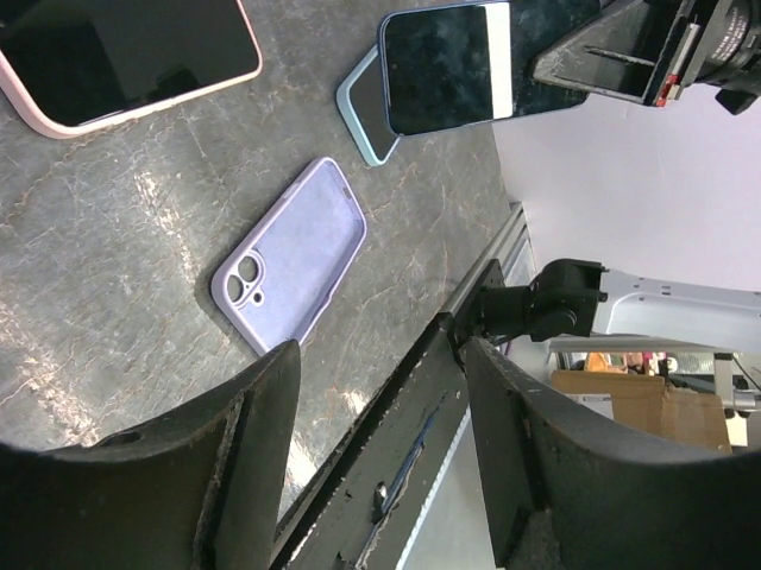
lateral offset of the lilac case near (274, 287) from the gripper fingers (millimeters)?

Left 73 millimeters.

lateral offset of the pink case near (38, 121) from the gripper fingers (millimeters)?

Left 143 millimeters.

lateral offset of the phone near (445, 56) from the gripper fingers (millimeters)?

Right 37 millimeters.

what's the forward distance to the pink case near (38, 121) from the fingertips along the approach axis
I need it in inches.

3.7 inches.

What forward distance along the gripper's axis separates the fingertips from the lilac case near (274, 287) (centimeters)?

11.6 centimeters.

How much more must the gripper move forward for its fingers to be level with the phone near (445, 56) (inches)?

7.9 inches.

